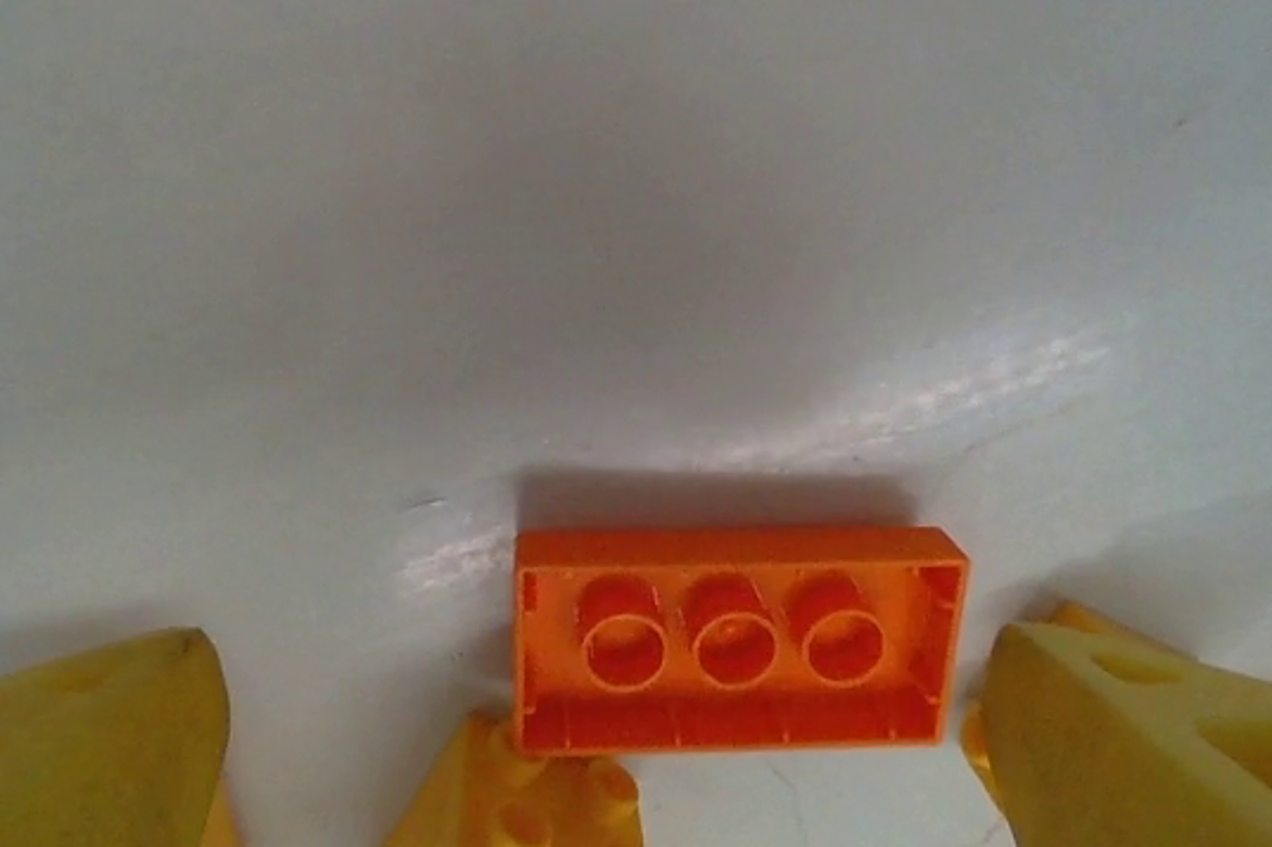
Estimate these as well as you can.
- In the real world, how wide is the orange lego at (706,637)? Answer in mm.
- 32 mm
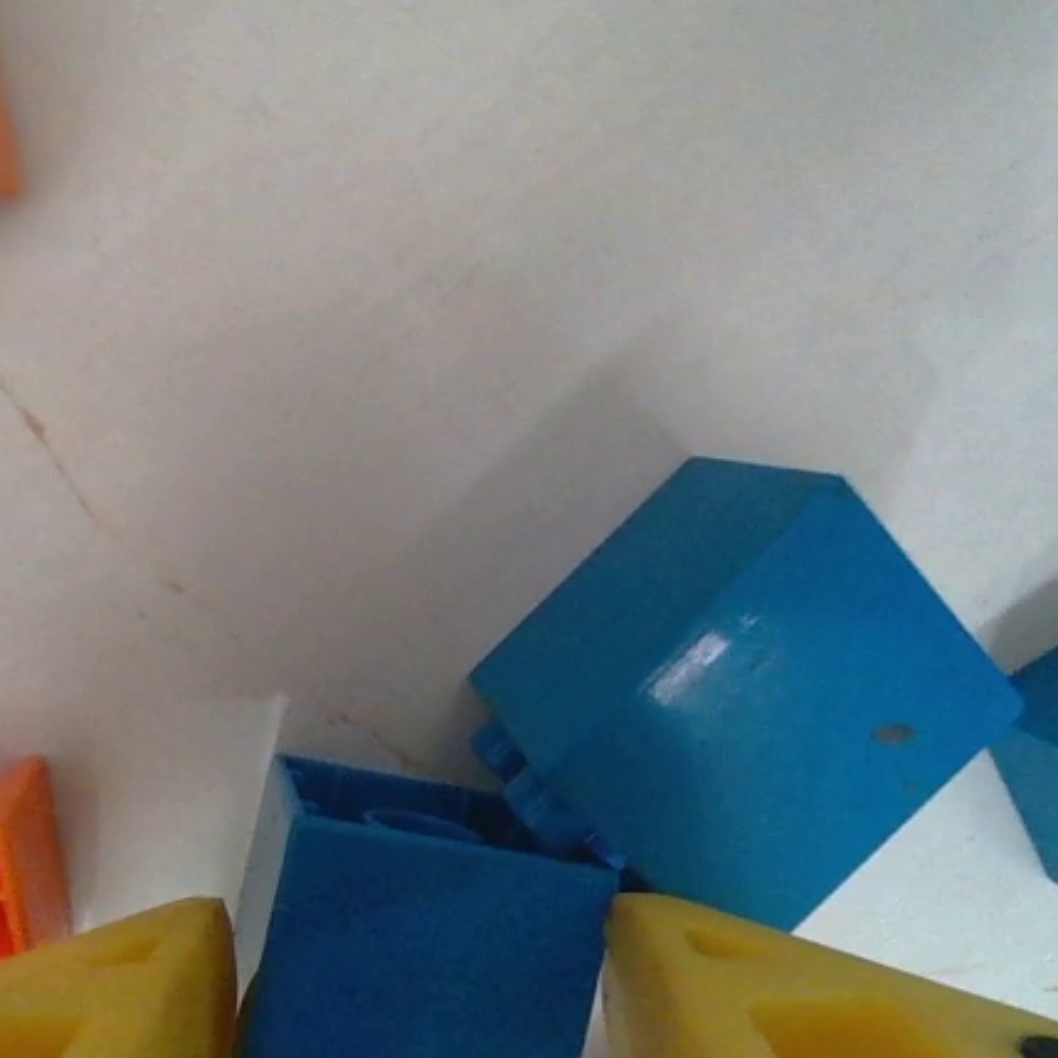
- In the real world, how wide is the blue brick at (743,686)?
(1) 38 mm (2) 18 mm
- 1
